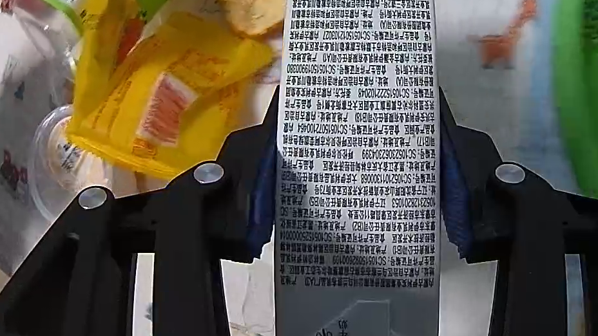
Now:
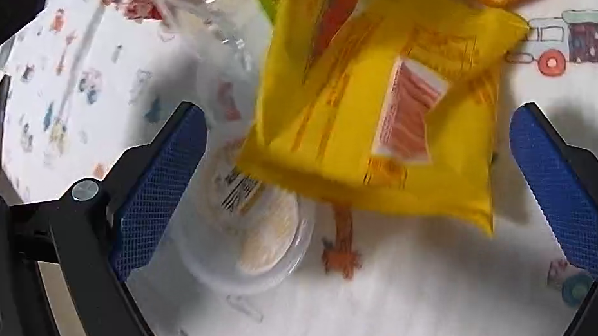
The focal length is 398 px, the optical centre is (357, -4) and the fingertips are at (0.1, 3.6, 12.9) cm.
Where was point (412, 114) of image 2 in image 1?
[168, 112]
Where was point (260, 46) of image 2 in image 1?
[76, 58]
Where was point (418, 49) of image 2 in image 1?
[181, 68]
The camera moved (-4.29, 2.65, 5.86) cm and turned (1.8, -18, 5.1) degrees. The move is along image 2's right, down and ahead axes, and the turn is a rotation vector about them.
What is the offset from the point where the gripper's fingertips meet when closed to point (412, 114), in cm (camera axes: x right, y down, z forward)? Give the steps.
Same point in image 1: (168, 112)
Lens distortion: too large to triangulate
Depth ≈ 11.2 cm
Right of the camera = (x - centre x) × depth / focal length = (412 - 357) × 11.2 / 398 = 1.5 cm
Down from the camera = (y - centre y) × depth / focal length = (114 - (-4)) × 11.2 / 398 = 3.3 cm
Offset = (right, down, depth) - fingertips = (1.5, 3.3, 11.2) - (0.1, 3.6, 12.9) = (1.4, -0.3, -1.7) cm
Would closing now pinch that exact spot? yes
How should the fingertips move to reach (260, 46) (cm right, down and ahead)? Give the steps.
Same point in image 1: (76, 58)
Lens distortion: too large to triangulate
Depth ≈ 12.5 cm
Right of the camera ≈ -3.2 cm
Down from the camera ≈ 1.6 cm
Offset = (right, down, depth) - fingertips = (-3.2, 1.6, 12.5) - (0.1, 3.6, 12.9) = (-3.3, -2.0, -0.4) cm
Would closing now pinch that exact spot? no
